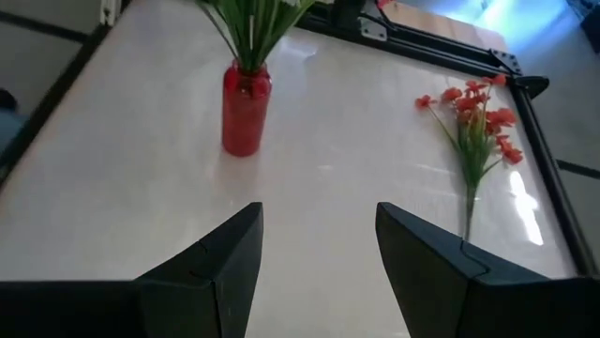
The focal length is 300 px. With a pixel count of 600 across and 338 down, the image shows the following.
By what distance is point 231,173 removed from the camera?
383 millimetres

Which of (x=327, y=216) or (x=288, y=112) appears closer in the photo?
(x=327, y=216)

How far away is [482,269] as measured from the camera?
0.06m

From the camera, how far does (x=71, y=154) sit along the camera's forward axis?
0.35m

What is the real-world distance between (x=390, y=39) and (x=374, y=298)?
455mm

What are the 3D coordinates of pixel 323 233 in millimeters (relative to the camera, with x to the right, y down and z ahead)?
(31, 82, 371)

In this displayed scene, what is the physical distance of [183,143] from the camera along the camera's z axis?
388mm

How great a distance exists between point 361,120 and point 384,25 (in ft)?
0.74

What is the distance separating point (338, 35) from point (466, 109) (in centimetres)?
25.9

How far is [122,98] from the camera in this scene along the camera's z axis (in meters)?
0.40

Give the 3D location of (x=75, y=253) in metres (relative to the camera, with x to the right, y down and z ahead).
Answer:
(-0.224, 0.088, 0.303)

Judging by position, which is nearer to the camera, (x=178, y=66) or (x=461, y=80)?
(x=178, y=66)

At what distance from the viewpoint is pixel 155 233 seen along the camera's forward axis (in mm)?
329

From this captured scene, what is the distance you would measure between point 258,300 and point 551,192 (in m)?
0.49

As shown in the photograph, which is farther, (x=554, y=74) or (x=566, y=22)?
(x=566, y=22)

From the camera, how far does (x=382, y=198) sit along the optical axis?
1.357 feet

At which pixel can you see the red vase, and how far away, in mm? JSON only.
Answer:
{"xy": [246, 107], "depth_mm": 324}

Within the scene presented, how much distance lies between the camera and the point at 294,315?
31.9 cm
